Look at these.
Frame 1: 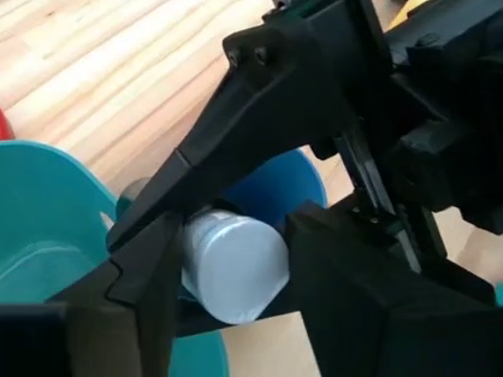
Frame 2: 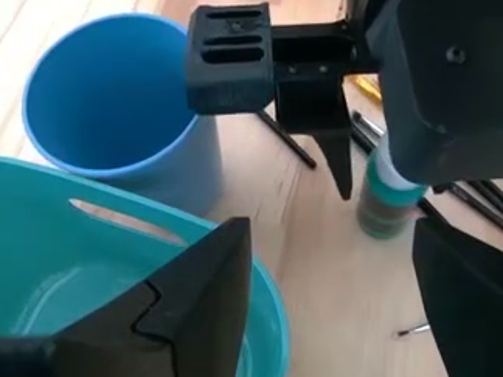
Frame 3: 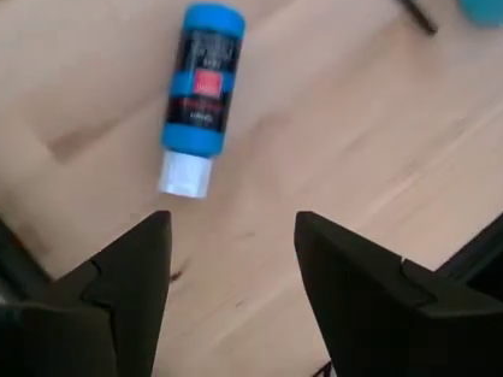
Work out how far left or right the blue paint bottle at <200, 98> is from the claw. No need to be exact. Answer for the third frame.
1 centimeter left

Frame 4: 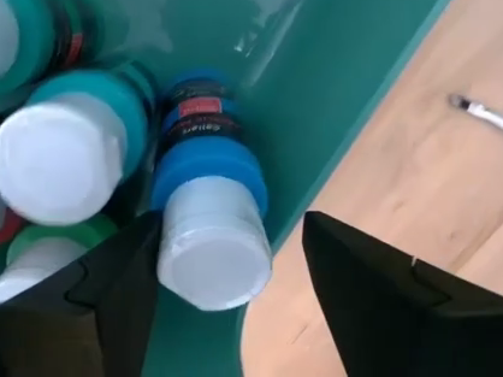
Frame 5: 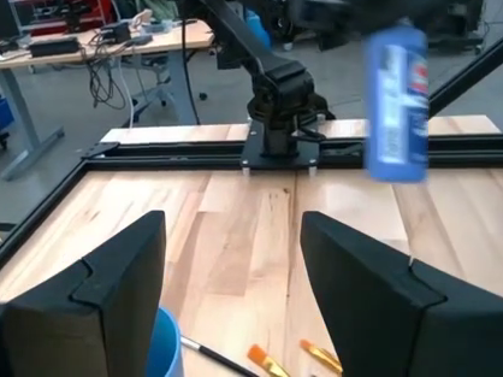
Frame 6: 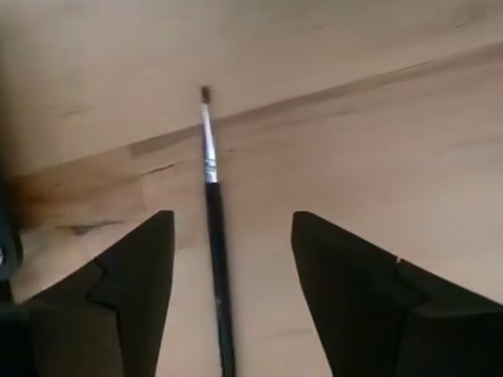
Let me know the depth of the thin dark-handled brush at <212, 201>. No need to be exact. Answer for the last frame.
15 centimeters

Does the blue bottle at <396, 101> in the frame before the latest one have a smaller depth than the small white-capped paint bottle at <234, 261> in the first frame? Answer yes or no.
no

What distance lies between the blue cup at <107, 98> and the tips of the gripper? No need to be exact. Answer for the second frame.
21 centimeters

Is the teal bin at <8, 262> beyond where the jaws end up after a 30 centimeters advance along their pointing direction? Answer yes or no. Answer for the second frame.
no

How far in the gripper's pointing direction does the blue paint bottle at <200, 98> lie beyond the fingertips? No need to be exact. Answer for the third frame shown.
10 centimeters

